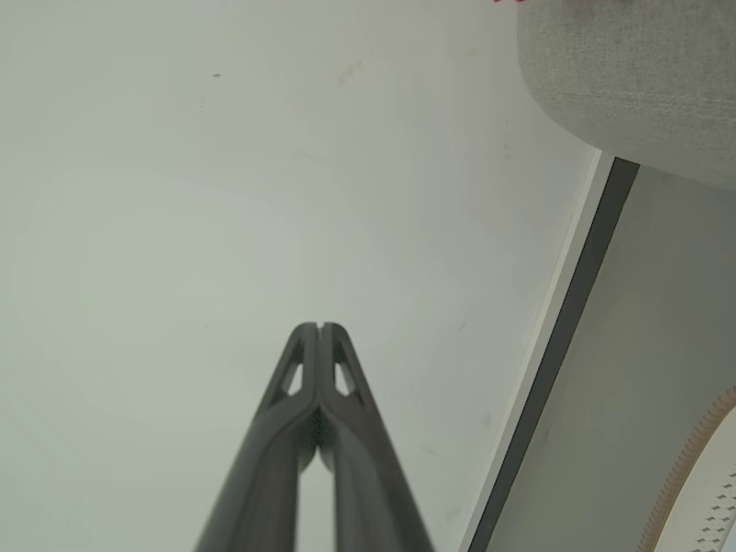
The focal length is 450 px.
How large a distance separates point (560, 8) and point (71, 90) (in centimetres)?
55.7

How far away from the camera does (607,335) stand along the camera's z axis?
734 millimetres

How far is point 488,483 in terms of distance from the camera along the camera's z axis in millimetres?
883

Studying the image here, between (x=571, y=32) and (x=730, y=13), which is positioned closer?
(x=730, y=13)

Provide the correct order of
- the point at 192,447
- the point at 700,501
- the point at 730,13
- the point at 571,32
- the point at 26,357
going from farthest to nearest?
the point at 192,447, the point at 26,357, the point at 700,501, the point at 571,32, the point at 730,13

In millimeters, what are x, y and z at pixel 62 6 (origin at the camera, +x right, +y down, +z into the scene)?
(-364, -323, 509)

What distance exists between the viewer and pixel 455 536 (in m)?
0.94

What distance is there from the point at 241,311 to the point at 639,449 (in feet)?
2.01

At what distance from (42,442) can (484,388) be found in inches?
31.39

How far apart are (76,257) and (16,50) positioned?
10.64 inches

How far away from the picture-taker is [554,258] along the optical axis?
0.72m

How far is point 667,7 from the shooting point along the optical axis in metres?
0.21

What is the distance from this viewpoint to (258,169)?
611 millimetres

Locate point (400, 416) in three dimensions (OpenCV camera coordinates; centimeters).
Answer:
(5.5, 25.3, 79.6)

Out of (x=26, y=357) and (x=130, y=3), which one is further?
(x=26, y=357)

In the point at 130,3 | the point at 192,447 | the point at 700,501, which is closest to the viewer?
the point at 700,501

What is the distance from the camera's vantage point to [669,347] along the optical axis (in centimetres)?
61.4

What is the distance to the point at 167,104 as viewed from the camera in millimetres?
566

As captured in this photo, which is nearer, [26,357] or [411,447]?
[26,357]

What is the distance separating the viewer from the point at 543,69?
13.36 inches

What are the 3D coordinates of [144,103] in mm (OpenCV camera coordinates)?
(-288, -223, 561)

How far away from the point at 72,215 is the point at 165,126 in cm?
18.8

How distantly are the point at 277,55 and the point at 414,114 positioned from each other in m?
0.19
